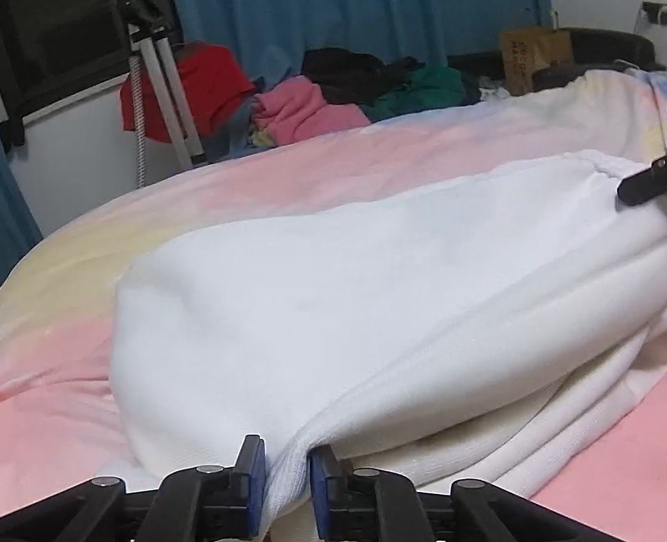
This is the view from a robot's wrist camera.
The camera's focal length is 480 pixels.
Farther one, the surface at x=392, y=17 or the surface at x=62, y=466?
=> The surface at x=392, y=17
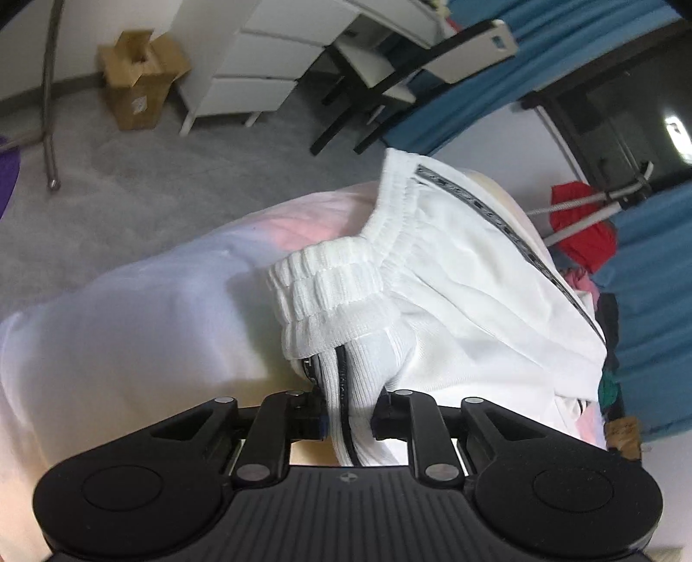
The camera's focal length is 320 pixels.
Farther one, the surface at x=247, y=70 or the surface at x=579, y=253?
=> The surface at x=579, y=253
